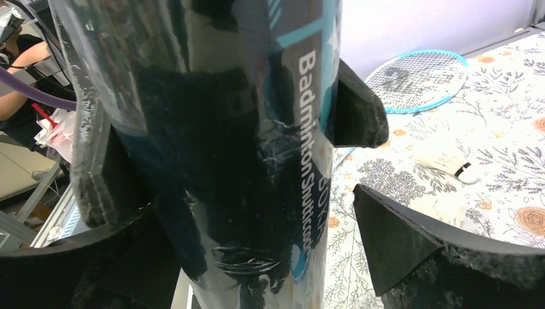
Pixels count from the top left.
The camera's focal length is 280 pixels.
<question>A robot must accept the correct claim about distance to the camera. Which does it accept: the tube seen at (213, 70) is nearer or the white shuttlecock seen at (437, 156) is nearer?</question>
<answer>The tube is nearer</answer>
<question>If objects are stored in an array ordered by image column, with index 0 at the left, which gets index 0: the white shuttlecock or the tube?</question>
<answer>The tube</answer>
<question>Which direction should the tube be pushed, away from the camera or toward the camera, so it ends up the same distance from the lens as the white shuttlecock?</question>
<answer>Away from the camera</answer>
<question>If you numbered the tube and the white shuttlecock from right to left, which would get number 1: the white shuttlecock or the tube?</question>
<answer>The white shuttlecock</answer>
